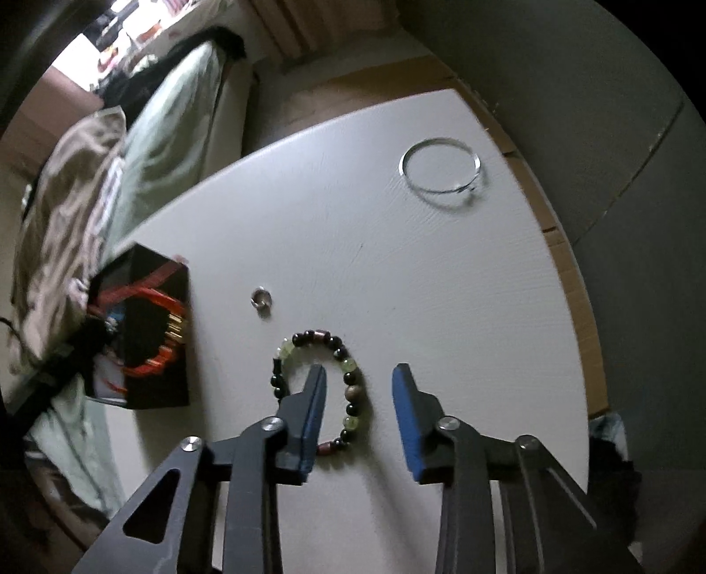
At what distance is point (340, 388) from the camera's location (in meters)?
0.136

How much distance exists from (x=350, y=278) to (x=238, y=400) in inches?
4.03

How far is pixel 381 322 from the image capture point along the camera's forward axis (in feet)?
0.449

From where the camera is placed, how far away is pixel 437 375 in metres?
0.123

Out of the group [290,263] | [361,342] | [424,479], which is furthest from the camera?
[290,263]

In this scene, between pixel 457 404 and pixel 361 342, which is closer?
pixel 457 404

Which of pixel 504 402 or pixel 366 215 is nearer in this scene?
pixel 504 402

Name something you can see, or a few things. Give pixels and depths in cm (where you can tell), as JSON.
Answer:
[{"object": "thin silver bangle", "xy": [439, 170]}, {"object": "box", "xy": [177, 389], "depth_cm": 15.6}, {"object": "small silver ring", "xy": [260, 298]}]

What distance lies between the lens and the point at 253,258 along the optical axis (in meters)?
0.170

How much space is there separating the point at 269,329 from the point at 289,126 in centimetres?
94.9

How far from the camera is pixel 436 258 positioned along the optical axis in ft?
0.442

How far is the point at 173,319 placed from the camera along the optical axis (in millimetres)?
167

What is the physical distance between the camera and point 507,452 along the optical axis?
63 mm

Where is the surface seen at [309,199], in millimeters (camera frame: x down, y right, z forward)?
(-68, -30, 167)

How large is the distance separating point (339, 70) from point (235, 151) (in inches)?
24.77

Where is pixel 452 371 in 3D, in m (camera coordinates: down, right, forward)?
(0.032, 0.046, 0.121)

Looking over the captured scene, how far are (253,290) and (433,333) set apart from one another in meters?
0.112

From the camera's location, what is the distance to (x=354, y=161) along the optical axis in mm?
163
